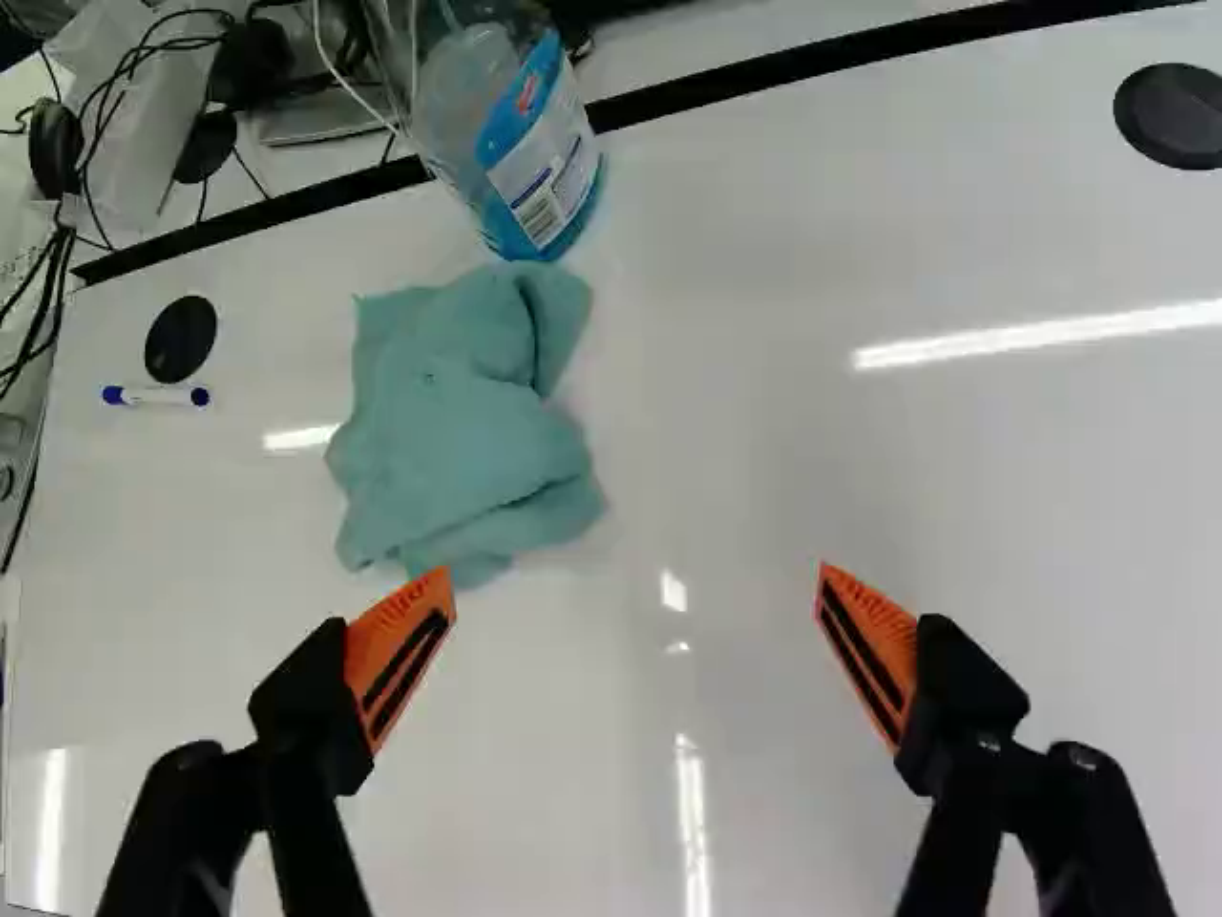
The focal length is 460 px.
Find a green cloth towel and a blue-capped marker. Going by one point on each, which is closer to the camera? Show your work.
Green cloth towel: at (464, 472), depth ≈ 28.8 cm
Blue-capped marker: at (125, 396), depth ≈ 41.3 cm
Comparison: 28.8 < 41.3
Answer: green cloth towel
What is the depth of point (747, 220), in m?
0.337
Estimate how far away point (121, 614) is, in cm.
38.4
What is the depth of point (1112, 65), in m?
0.302
